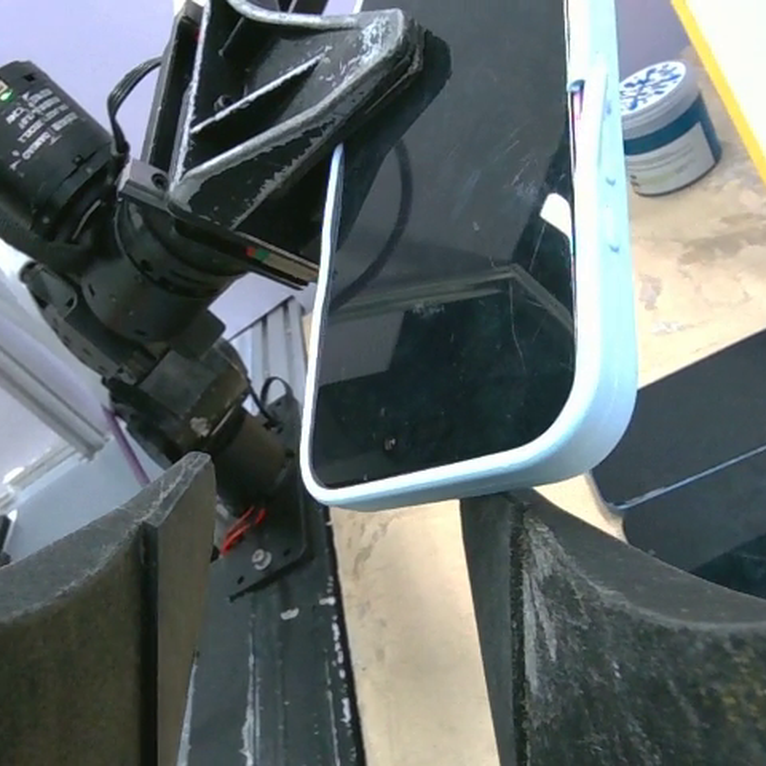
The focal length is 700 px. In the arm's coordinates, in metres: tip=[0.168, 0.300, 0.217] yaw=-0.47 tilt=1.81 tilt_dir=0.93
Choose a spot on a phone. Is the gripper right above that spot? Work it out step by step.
Phone: at (474, 359)
Where the gripper would land: (337, 464)
Offset right in the image ≈ 0.041 m
Offset up in the image ≈ -0.019 m, after correcting for the viewing angle (in raw pixels, the point is above the landing spot)
Image right, in the arm's axes = (cos(yaw), sin(yaw)) = (cos(-0.47), sin(-0.47)) = (0.892, -0.453)
Image up, in the arm's axes = (-sin(yaw), cos(yaw)) = (0.453, 0.892)
Move = offset right · image right + offset up · image up = 0.041 · (0.892, -0.453) + (-0.019) · (0.453, 0.892) = (0.028, -0.036) m
Goal = tip + move = (0.168, 0.300) + (0.028, -0.036) = (0.196, 0.264) m
Distance to move = √(0.028² + (-0.036)²) = 0.046 m
Lined up (within 0.02 m)? 0.046 ≥ 0.02, so no
